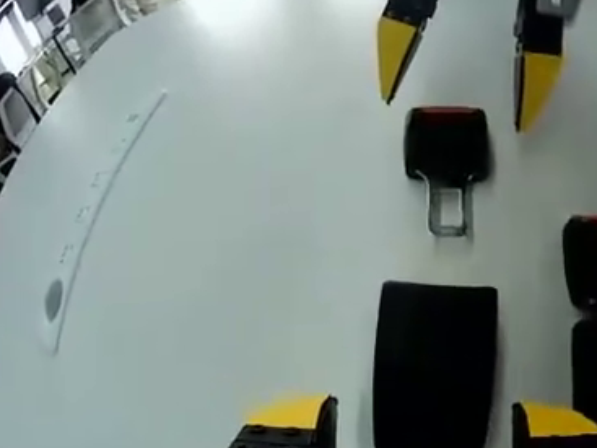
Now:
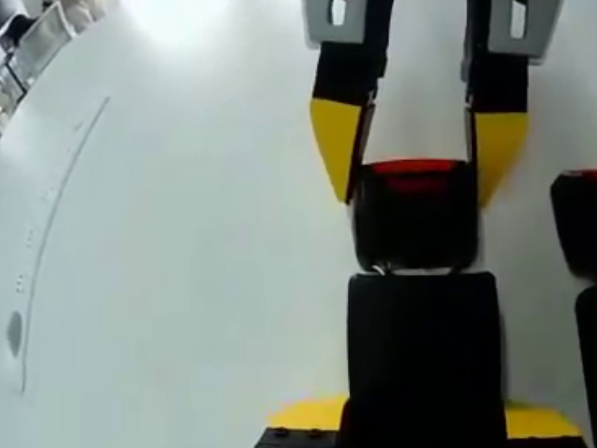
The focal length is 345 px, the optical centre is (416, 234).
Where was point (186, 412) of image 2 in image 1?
[217, 385]
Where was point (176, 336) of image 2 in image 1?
[217, 317]
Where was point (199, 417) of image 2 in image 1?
[229, 391]
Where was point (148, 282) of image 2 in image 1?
[195, 267]
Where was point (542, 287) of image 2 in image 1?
[546, 314]
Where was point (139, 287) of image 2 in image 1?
[185, 270]
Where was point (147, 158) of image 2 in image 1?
[201, 153]
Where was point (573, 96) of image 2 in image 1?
out of view
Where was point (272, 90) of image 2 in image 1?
[325, 107]
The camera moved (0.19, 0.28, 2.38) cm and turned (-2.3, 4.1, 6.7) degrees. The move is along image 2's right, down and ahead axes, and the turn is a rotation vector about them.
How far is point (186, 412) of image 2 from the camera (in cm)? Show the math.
In image 1: (217, 385)
Lens distortion: too large to triangulate
Estimated depth ≈ 11.5 cm
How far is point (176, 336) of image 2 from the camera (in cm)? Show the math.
In image 1: (217, 317)
Lens distortion: too large to triangulate
Estimated depth ≈ 13.0 cm
